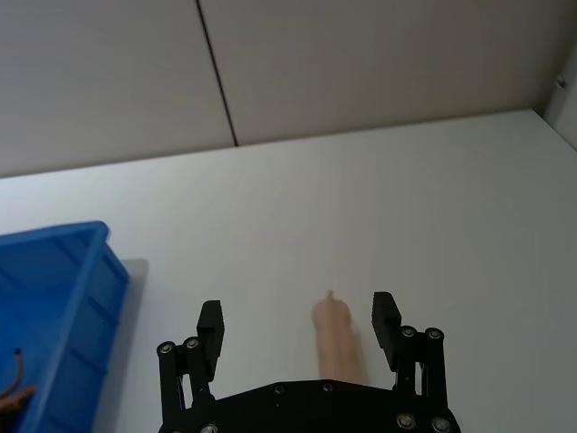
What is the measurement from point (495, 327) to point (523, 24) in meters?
0.366

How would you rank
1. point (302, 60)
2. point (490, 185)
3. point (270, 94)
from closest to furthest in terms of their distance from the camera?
point (490, 185) → point (302, 60) → point (270, 94)

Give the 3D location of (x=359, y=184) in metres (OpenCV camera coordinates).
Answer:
(0.086, -0.039, 0.432)

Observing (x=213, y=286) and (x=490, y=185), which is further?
(x=490, y=185)

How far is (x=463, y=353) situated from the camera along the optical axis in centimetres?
27.8

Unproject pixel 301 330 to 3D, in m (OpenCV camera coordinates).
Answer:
(0.011, 0.099, 0.310)

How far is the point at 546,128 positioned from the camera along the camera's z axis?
0.460 m

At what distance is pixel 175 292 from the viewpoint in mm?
356

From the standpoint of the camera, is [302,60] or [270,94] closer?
[302,60]

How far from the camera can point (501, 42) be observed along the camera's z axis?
439 mm

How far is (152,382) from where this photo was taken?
0.294 m

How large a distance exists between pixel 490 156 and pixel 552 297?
0.654ft

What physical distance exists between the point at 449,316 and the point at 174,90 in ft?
1.343

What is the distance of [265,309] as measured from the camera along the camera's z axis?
0.329m

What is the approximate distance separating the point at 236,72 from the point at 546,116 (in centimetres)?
41.8

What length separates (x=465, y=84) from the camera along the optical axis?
0.476 metres

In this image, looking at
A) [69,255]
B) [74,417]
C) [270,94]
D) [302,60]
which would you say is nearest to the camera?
[74,417]

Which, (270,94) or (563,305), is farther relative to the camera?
(270,94)

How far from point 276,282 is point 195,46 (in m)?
0.295

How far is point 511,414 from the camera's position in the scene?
0.804ft

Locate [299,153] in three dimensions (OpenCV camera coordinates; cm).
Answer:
(1.6, -8.7, 49.1)

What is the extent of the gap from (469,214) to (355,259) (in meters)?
0.134

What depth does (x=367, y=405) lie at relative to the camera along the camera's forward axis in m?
0.105
